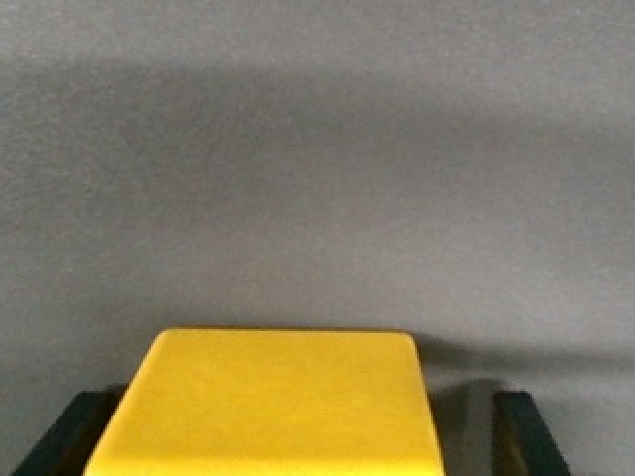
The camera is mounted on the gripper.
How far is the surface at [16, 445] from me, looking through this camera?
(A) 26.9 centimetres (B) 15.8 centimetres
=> (B) 15.8 centimetres
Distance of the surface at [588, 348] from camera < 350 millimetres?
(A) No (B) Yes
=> (B) Yes
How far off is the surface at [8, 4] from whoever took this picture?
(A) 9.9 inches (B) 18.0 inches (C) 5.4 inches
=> (C) 5.4 inches
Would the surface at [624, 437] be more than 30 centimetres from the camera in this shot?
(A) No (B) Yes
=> (A) No
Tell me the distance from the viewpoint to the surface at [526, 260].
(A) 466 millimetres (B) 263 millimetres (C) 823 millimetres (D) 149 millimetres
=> (D) 149 millimetres
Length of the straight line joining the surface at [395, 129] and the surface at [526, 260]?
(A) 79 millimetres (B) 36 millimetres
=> (B) 36 millimetres
